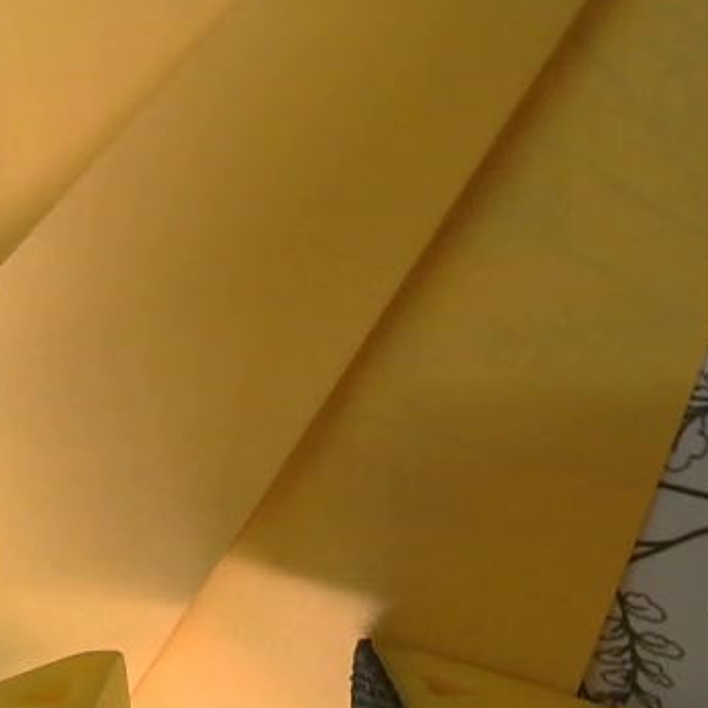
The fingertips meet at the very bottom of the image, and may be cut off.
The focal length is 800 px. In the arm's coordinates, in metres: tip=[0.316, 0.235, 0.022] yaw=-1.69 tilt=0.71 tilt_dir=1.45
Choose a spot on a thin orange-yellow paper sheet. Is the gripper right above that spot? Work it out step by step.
Thin orange-yellow paper sheet: at (56, 476)
Spot straight below the gripper: (297, 636)
Error right in the picture ≈ -0.032 m
Error up in the picture ≈ 0.015 m
Picture right, in the arm's axes = (cos(yaw), sin(yaw)) = (cos(-1.69), sin(-1.69)) = (-0.119, -0.993)
Picture up, in the arm's axes = (-sin(yaw), cos(yaw)) = (0.993, -0.119)
Move = error right · picture right + error up · picture up = -0.032 · (-0.119, -0.993) + 0.015 · (0.993, -0.119) = (0.019, 0.030) m
New position = tip + move = (0.316, 0.235) + (0.019, 0.030) = (0.335, 0.265) m
Length of the move = √(0.019² + 0.030²) = 0.036 m
Lined up (within 0.02 m)? 0.036 ≥ 0.02, so no
